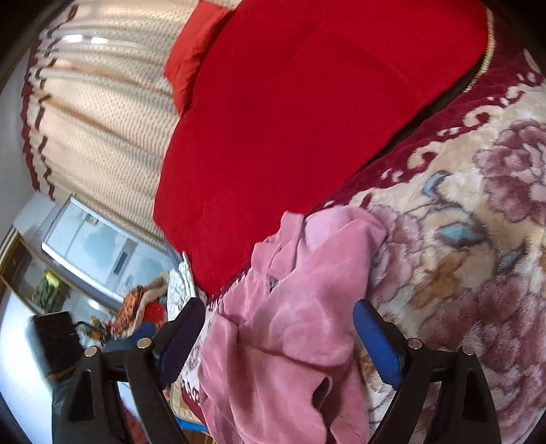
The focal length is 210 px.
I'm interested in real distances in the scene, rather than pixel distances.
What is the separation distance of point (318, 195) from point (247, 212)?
22.1 centimetres

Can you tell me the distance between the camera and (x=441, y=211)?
152 mm

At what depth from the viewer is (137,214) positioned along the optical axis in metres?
1.20

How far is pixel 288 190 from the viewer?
1.497ft

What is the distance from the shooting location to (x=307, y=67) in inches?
11.86

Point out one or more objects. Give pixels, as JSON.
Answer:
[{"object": "floral blanket", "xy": [478, 239]}, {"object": "pink garment", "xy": [290, 317]}]

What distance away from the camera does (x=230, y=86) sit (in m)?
0.41

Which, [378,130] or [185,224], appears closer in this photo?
[378,130]

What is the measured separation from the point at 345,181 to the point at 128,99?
1.04 meters

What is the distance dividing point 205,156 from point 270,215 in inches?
11.14

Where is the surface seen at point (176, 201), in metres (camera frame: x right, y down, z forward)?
(-0.411, -0.161, 0.781)

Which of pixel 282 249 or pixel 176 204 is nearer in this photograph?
pixel 282 249

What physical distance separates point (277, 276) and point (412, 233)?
0.638 feet

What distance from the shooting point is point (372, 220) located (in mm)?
213

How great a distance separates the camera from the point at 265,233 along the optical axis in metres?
0.55

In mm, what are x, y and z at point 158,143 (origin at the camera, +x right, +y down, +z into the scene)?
(-582, -480, 833)

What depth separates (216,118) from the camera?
487mm

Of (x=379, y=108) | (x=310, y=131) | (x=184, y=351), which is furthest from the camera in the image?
(x=310, y=131)
